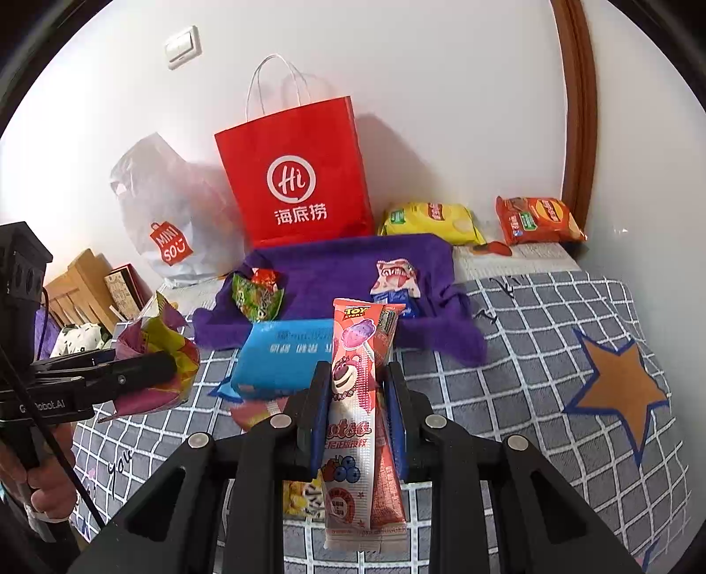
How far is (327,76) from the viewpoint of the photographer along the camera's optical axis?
1.186ft

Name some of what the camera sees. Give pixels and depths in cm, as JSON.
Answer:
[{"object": "blue tissue pack", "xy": [282, 356], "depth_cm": 25.1}, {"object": "yellow chip bag", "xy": [427, 220], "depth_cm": 46.3}, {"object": "long pink Lotso candy packet", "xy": [357, 406], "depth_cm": 9.2}]

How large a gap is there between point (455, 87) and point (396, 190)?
0.817 feet

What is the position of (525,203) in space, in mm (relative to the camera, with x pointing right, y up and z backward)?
(342, 199, -458)

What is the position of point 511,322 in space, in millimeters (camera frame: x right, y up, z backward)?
(193, -28, -305)

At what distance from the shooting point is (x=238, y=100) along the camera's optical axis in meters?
0.382

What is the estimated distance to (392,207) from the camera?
0.516 m

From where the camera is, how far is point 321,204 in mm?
430

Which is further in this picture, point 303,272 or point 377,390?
point 303,272

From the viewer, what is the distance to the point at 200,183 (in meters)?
0.423

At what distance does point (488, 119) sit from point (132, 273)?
1.091 m

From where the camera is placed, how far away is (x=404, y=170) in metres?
0.490

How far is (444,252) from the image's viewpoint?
0.400 meters

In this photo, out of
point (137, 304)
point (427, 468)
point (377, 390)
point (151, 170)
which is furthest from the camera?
point (137, 304)

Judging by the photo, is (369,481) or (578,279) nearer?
(369,481)

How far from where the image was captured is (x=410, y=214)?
0.475m

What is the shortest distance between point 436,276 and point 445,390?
0.166 meters

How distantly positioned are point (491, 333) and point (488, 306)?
4.6 centimetres
